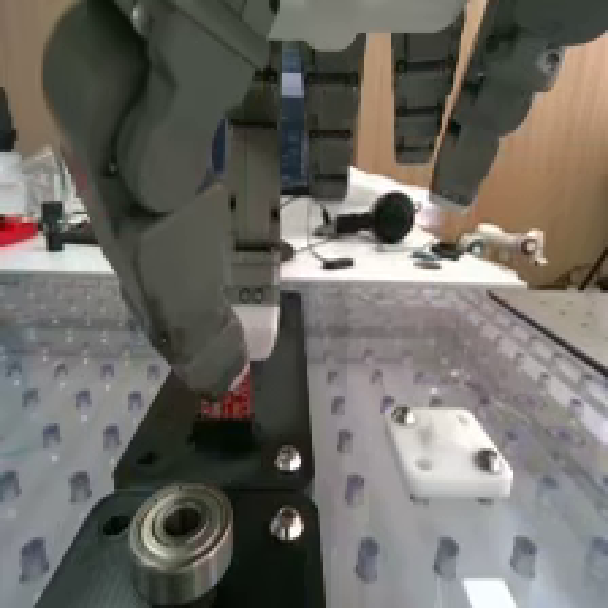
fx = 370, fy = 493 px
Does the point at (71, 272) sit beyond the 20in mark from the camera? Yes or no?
Yes.
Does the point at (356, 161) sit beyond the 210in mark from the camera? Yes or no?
No.
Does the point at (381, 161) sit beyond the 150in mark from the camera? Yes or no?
No.
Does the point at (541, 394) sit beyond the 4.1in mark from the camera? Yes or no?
Yes.
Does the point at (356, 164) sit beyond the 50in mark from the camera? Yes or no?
Yes.
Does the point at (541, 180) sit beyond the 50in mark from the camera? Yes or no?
Yes.
